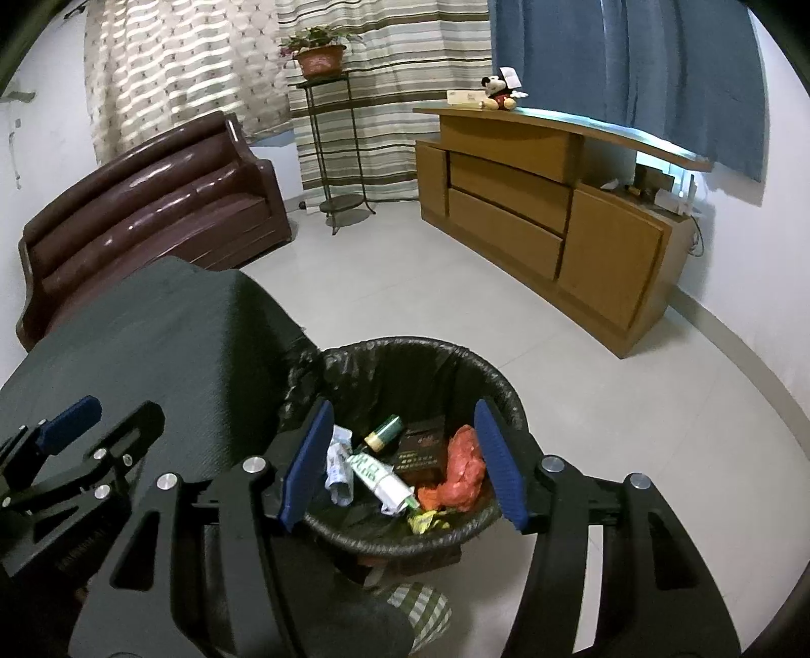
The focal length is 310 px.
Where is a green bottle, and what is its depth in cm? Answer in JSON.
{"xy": [385, 433], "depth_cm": 35.2}
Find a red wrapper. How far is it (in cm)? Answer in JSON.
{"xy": [461, 468], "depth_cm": 29.4}
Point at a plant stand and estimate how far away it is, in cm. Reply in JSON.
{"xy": [344, 202], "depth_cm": 178.4}
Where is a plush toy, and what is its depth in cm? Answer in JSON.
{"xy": [499, 94], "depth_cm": 98.4}
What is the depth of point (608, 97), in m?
0.797
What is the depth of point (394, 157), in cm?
179.1
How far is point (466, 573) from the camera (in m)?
0.481
